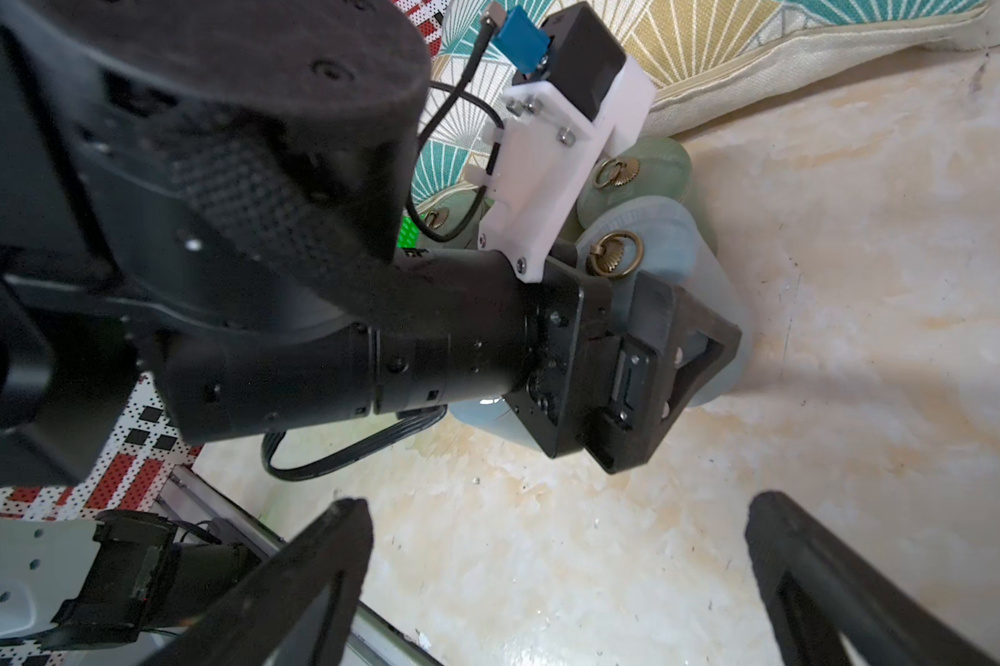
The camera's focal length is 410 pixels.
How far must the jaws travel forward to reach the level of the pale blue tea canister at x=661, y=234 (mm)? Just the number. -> 115
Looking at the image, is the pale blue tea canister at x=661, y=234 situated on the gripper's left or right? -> right
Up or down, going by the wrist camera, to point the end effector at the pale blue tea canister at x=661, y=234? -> up
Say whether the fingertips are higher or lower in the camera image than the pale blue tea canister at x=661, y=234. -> lower
